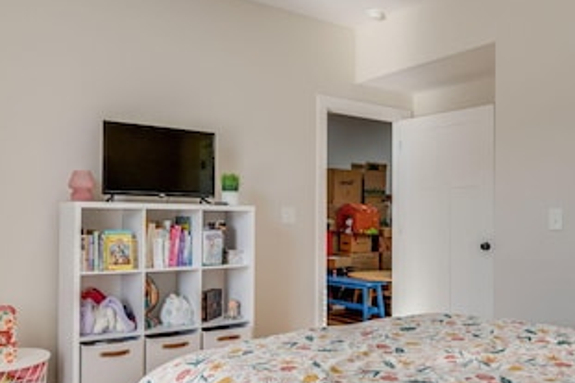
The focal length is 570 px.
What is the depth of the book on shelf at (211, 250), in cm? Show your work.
Endpoints: (213, 229), (213, 266)
Physical size ≈ 21.5 cm
Size in pixels = 266 − 229 = 37 px
Distance from the camera = focal length × physical size ÷ size in pixels = 570 × 21.5 ÷ 37 = 331.2 cm
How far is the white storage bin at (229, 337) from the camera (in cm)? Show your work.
Endpoints: (201, 340), (251, 331)
Physical size ≈ 30.0 cm
Size in pixels = √((251 − 201)² + (340 − 331)²) = 51 px
Distance from the camera = focal length × physical size ÷ size in pixels = 570 × 30.0 ÷ 51 = 335.3 cm
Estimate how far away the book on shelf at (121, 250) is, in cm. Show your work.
Endpoints: (119, 230), (119, 271)
Physical size ≈ 21.6 cm
Size in pixels = 271 − 230 = 41 px
Distance from the camera = focal length × physical size ÷ size in pixels = 570 × 21.6 ÷ 41 = 300.3 cm
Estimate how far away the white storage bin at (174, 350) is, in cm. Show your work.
Endpoints: (144, 355), (199, 349)
Physical size ≈ 30.7 cm
Size in pixels = √((199 − 144)² + (355 − 349)²) = 55 px
Distance from the camera = focal length × physical size ÷ size in pixels = 570 × 30.7 ÷ 55 = 318.2 cm
